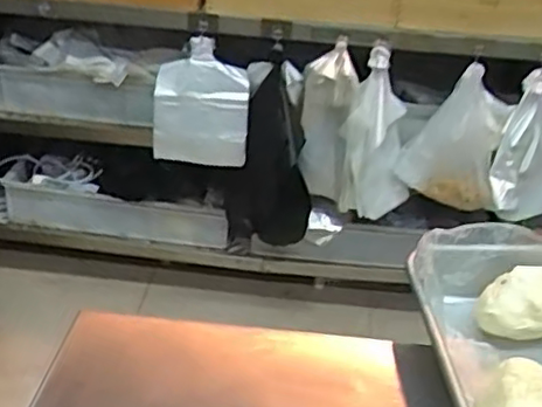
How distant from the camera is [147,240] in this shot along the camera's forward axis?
1962 millimetres

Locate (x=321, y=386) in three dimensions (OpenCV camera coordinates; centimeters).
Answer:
(3.8, 13.7, 55.6)

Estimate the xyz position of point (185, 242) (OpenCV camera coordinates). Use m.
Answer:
(-0.224, 0.102, 1.949)

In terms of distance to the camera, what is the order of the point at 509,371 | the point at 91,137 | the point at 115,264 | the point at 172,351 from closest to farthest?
the point at 509,371, the point at 172,351, the point at 91,137, the point at 115,264

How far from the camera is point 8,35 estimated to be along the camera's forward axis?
6.134ft

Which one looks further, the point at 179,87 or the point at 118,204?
the point at 118,204

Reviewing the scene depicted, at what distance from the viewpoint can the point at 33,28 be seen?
6.049ft

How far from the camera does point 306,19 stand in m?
1.529

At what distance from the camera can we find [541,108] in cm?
150.6

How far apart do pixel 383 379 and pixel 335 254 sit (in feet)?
4.314

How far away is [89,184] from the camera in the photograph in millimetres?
1930

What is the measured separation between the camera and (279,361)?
1.879 ft

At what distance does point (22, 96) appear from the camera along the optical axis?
5.999 ft

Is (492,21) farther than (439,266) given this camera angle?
Yes

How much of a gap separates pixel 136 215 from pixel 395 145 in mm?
712

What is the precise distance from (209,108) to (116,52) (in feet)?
0.969

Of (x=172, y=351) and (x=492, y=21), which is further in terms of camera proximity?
(x=492, y=21)

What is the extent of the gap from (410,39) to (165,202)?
0.730 m

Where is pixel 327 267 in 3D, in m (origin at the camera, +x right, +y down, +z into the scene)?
(0.147, 0.165, 1.930)

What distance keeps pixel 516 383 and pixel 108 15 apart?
1.342 m

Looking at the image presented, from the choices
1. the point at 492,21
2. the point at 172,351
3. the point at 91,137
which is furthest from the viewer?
the point at 91,137

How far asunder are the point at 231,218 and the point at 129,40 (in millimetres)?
503

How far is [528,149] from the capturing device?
5.097 ft
